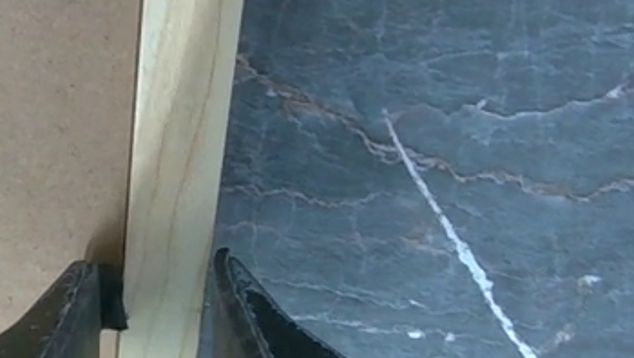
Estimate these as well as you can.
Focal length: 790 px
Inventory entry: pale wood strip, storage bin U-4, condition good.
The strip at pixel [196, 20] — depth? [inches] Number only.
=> 4.9
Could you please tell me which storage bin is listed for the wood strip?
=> Bin U-4.
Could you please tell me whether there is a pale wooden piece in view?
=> Yes, there is.
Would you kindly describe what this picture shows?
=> A pale strip of wood sits between two dark gripper fingers, with a plain brown surface on the left and a dark grey-blue, stone-look surface with white and brownish veins on the right.
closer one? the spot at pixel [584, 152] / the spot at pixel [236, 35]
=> spot at pixel [236, 35]
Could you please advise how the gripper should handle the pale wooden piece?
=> Grip it firmly but gently across its narrow sides, so that it does not slip or get dented.
